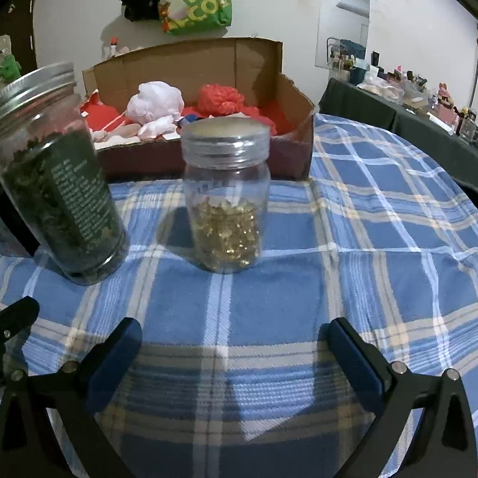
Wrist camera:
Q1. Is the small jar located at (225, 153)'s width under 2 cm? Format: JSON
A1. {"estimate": false}

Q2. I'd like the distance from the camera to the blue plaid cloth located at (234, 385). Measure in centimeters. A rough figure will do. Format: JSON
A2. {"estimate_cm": 9}

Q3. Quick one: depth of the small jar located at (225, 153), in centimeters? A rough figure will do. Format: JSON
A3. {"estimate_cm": 8}

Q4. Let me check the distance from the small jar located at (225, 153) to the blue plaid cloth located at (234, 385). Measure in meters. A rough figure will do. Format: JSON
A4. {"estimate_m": 0.10}

